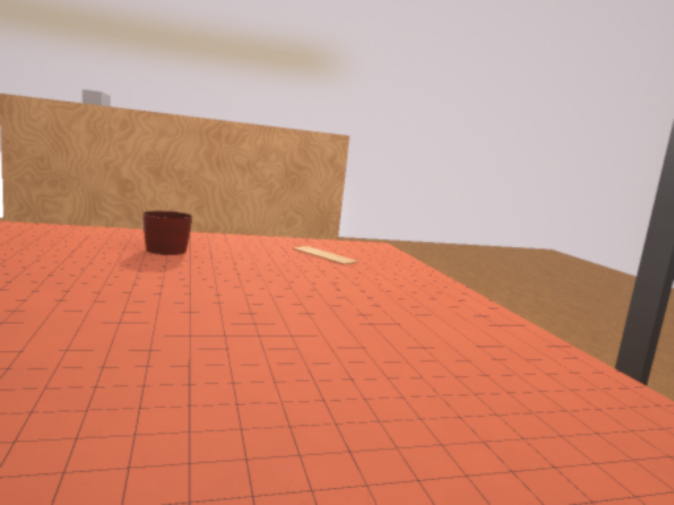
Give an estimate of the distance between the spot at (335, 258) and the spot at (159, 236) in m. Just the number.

0.25

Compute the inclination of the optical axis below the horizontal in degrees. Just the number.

12

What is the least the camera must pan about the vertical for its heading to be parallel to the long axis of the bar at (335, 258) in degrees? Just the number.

49

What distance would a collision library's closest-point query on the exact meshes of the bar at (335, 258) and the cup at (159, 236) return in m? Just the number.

0.17

